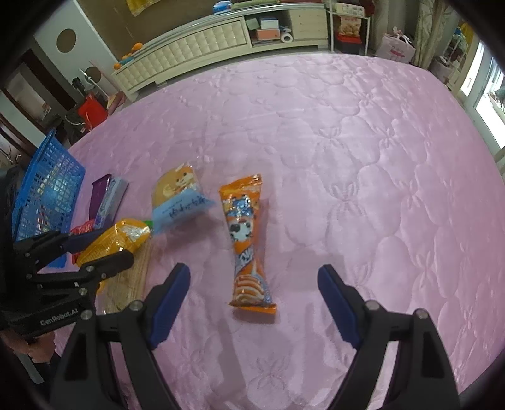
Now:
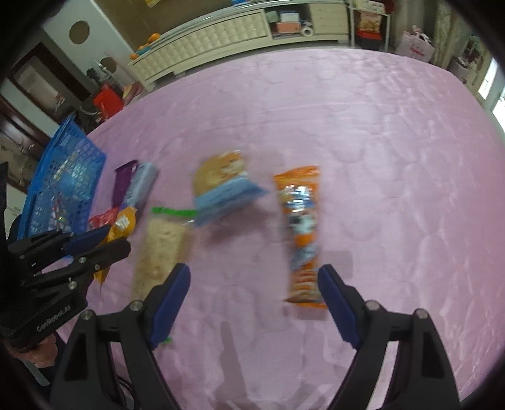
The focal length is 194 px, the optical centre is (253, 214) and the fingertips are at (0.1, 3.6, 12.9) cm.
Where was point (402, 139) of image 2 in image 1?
[359, 141]
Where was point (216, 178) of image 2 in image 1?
[171, 191]
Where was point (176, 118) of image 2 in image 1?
[146, 132]
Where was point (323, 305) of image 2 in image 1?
[269, 309]
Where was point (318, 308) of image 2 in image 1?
[261, 312]
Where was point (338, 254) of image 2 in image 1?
[282, 259]
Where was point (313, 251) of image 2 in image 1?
[249, 257]
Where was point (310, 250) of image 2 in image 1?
[246, 256]
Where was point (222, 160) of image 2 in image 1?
[178, 173]
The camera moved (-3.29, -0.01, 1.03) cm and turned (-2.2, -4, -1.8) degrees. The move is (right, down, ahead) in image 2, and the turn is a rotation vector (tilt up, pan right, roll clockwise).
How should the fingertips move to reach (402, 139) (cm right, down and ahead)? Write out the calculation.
Match in image 1: (359, 141)
Lens distortion: too large to triangulate
Depth by eye ~ 14.8 cm
Right of the camera ~ 15.8 cm
Down from the camera ~ -7.9 cm
From the fingertips = (right, down, depth) - fingertips = (15.8, -7.9, 14.8) - (0.1, 3.6, 12.9) = (15.7, -11.5, 1.9) cm
Between the fingers? no
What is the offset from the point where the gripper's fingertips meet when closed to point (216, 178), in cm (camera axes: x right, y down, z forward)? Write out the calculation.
Match in image 1: (171, 191)
Lens distortion: too large to triangulate
Depth by eye ~ 16.0 cm
Right of the camera ~ -3.2 cm
Down from the camera ~ -3.0 cm
From the fingertips = (right, down, depth) - fingertips = (-3.2, -3.0, 16.0) - (0.1, 3.6, 12.9) = (-3.3, -6.6, 3.1) cm
Between the fingers? no
